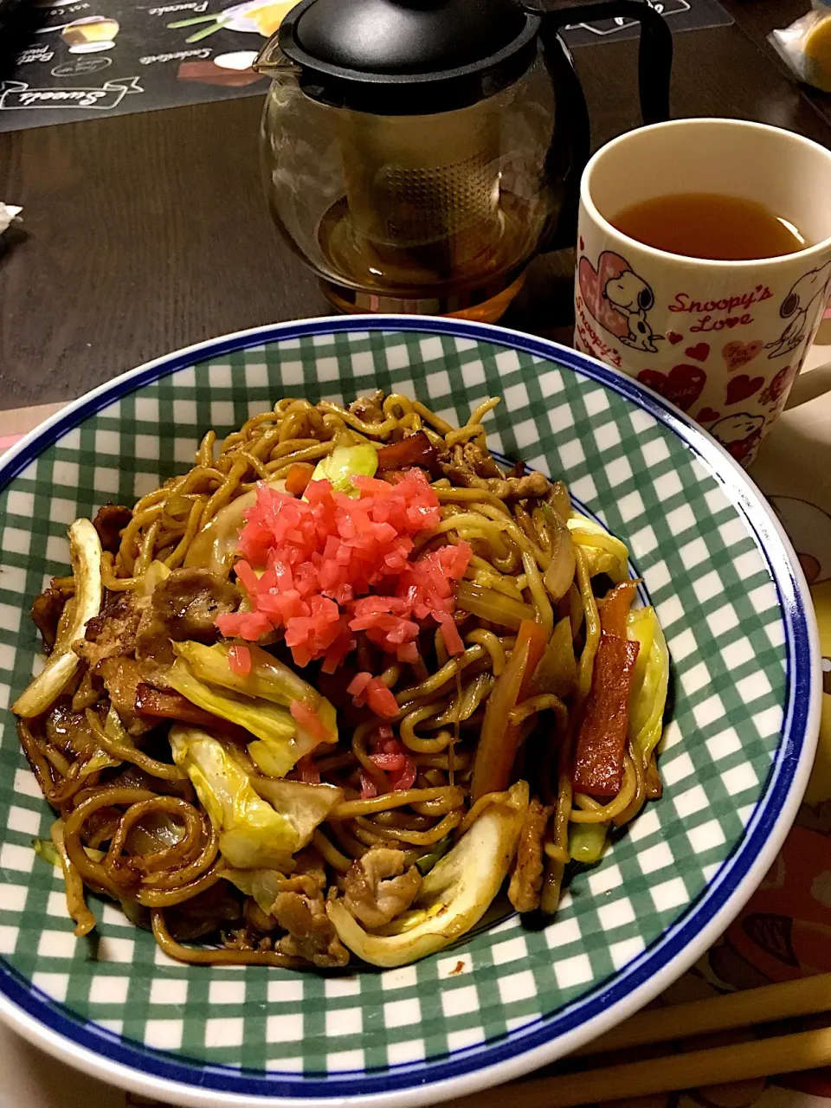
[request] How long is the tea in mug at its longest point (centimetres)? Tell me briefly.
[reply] 6.7 centimetres or so.
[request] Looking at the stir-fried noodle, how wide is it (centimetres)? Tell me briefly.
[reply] Close to 18.5 centimetres.
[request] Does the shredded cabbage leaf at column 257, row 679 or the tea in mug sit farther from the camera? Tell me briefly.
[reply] I think the tea in mug.
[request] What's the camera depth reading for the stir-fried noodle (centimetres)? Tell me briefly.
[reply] Depth: 35.2 centimetres.
